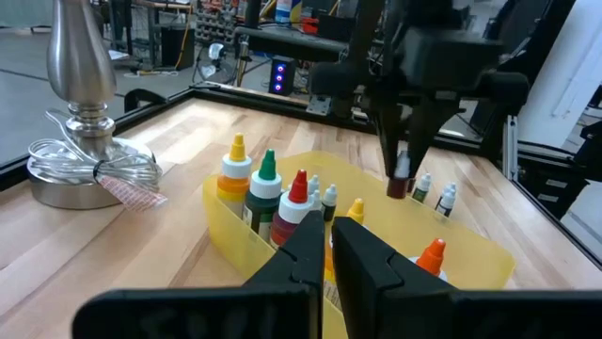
the point at (90,261) observed depth (centimeters): 31.3
3D dist the point at (388,195) to the point at (23,247) (centimeters): 38.7
viewer distance to the point at (122,233) (centimeters): 35.9
nearest pick (the point at (23,247), the point at (586,283)): point at (23,247)
the point at (388,195) camera depth (centimeters): 32.1
the point at (494,154) distance from lens (centimeters): 85.7
lens-to-point at (143,53) distance (centimeters): 413.2
